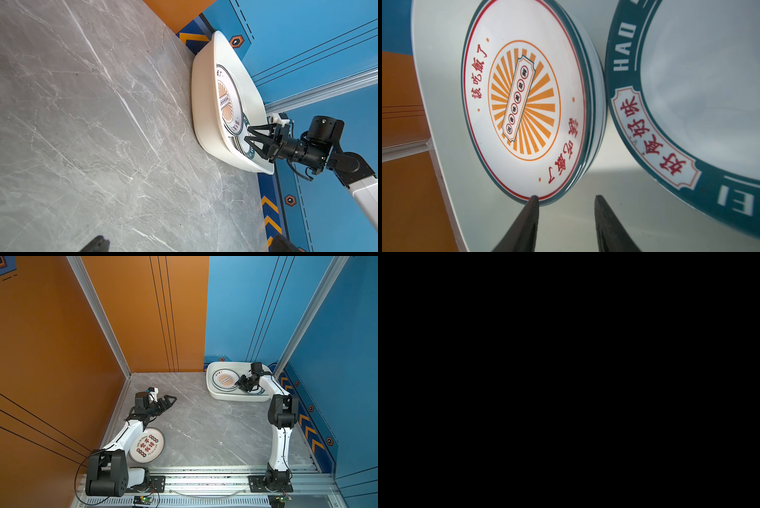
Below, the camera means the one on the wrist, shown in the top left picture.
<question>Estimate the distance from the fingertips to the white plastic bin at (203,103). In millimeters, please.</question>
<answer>The white plastic bin at (203,103) is 331 mm away.</answer>
